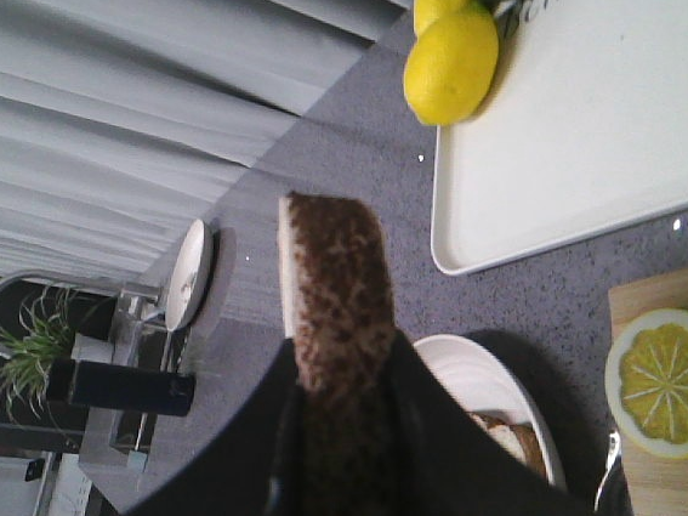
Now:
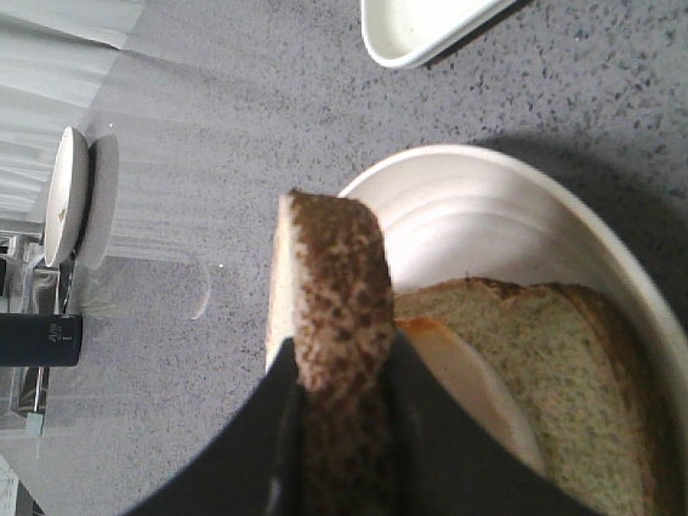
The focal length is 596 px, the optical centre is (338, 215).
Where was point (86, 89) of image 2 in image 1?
[215, 190]
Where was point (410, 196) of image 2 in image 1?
[449, 356]
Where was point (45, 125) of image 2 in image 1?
[176, 212]
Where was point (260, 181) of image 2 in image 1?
hidden
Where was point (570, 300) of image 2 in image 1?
[515, 435]
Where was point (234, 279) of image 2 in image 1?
hidden
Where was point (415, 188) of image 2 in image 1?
[451, 353]
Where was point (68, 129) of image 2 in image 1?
[199, 221]
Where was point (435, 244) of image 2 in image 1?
[460, 387]
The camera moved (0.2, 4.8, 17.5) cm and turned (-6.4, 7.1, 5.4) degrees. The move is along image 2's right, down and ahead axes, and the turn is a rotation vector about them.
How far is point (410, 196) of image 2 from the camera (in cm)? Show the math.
In image 1: (449, 356)
Lens distortion: small
Corrected for the turn = (449, 356) rotated by (6.4, -7.1, -5.4) degrees = (382, 278)
Disparity in y = 278 - 196 = 82 px
Pixels from centre = 278 - 215 = 63 px
Depth = (focal length × move down - pixels from centre × move ahead) / disparity = (596 × 4.8 - 63 × 17.5) / 82 = (2860.8 - 1102.5) / 82 = 1758.3 / 82 = 21.4 cm
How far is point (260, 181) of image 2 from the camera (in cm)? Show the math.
In image 1: hidden, so can't triangulate
Estimated depth ≈ 35.9 cm
